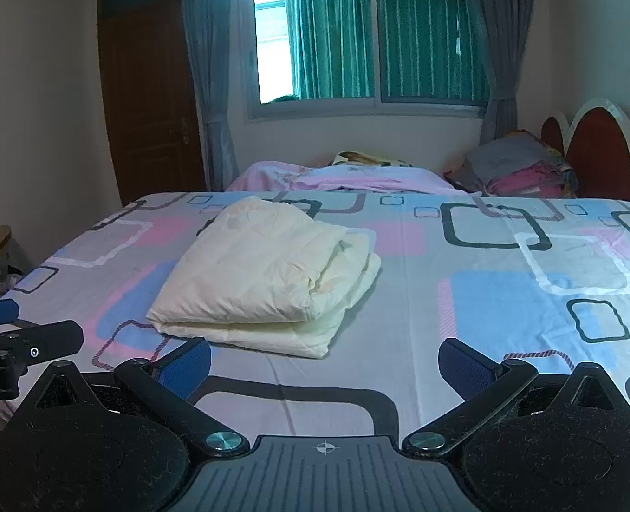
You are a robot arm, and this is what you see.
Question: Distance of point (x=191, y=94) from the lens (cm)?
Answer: around 210.5 centimeters

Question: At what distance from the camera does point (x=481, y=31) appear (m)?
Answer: around 1.688 meters

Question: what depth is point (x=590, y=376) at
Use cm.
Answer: around 6.5 centimeters

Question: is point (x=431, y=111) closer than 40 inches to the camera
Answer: nope

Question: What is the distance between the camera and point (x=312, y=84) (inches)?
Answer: around 86.0 inches

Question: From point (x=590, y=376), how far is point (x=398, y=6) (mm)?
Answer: around 2503 millimeters

